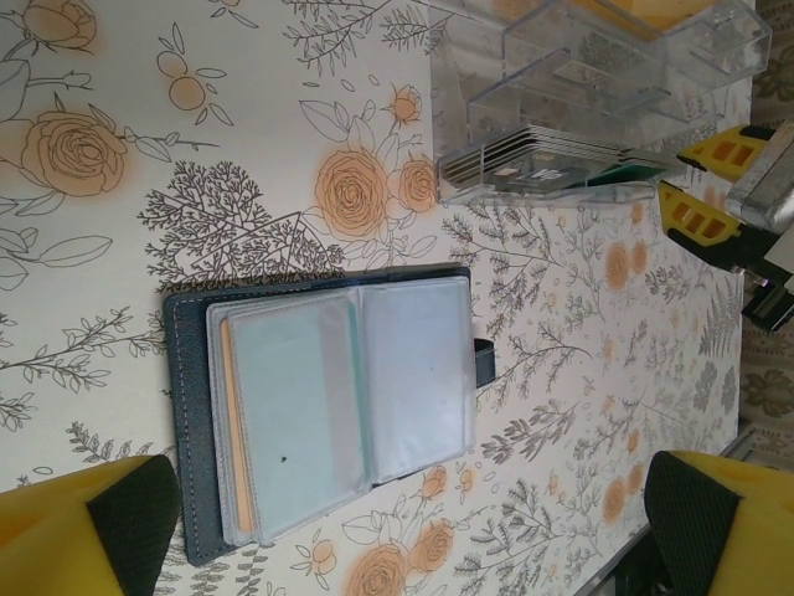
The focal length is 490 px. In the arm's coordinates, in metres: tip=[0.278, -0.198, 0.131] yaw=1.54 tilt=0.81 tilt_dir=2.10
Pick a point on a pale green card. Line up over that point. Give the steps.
Pale green card: at (298, 416)
Spot straight below the gripper: (212, 384)
Gap right in the image ≈ 0.034 m
Gap up in the image ≈ -0.019 m
Image right, in the arm's axes = (cos(yaw), sin(yaw)) = (cos(1.54), sin(1.54)) = (0.031, 1.000)
Image up, in the arm's axes = (-sin(yaw), cos(yaw)) = (-1.000, 0.031)
Move = gap right × image right + gap up × image up = 0.034 × (0.031, 1.000) + (-0.019) × (-1.000, 0.031) = (0.020, 0.033) m
Target = tip + move = (0.278, -0.198) + (0.020, 0.033) = (0.298, -0.165) m
Length of the move = √(0.020² + 0.033²) = 0.039 m
Lined up to begin with (within 0.02 m)? 0.039 ≥ 0.02, so no
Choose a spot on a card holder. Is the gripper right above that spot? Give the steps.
Card holder: at (329, 416)
Spot straight below the gripper: (212, 384)
Gap right in the image ≈ 0.049 m
Gap up in the image ≈ -0.022 m
Image right, in the arm's axes = (cos(yaw), sin(yaw)) = (cos(1.54), sin(1.54)) = (0.031, 1.000)
Image up, in the arm's axes = (-sin(yaw), cos(yaw)) = (-1.000, 0.031)
Move = gap right × image right + gap up × image up = 0.049 × (0.031, 1.000) + (-0.022) × (-1.000, 0.031) = (0.024, 0.048) m
Target = tip + move = (0.278, -0.198) + (0.024, 0.048) = (0.302, -0.150) m
Length of the move = √(0.024² + 0.048²) = 0.054 m
Lined up (within 0.02 m)? 0.054 ≥ 0.02, so no
